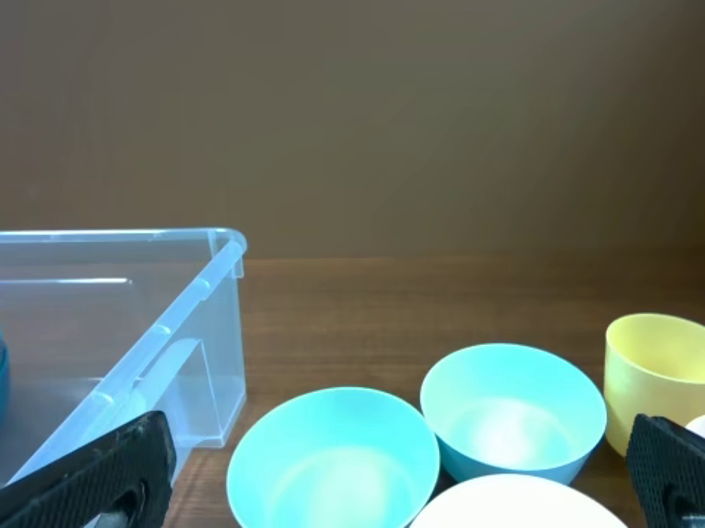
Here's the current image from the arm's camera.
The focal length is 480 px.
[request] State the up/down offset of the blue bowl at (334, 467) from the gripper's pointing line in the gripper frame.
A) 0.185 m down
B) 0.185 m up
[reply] A
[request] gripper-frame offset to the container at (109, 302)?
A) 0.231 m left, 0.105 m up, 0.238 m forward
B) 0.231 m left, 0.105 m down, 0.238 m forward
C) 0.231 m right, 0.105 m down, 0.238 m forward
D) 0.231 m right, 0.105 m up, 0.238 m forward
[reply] B
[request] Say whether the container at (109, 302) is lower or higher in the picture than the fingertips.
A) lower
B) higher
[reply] B
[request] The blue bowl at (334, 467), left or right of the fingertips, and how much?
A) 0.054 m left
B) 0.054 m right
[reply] A
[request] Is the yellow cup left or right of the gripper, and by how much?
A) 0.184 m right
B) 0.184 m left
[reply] A
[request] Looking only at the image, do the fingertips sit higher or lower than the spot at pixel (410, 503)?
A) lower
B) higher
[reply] B
